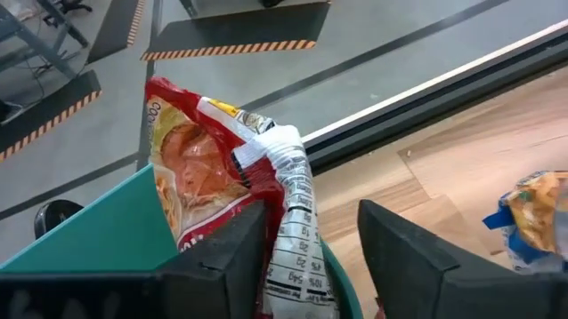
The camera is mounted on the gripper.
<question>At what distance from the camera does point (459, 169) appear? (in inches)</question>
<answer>7</answer>
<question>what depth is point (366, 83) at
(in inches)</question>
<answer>56</answer>
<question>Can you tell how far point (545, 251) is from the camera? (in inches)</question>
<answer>4</answer>
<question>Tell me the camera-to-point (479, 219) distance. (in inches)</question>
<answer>7</answer>
